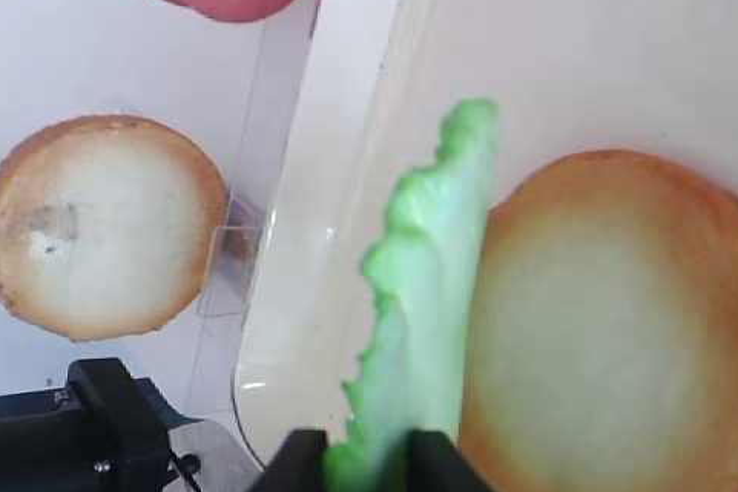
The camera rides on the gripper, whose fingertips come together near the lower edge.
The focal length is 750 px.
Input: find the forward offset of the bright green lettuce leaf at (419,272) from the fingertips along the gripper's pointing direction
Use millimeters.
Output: 9 mm
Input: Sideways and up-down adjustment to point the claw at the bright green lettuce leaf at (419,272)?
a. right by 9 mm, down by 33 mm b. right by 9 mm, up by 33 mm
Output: b
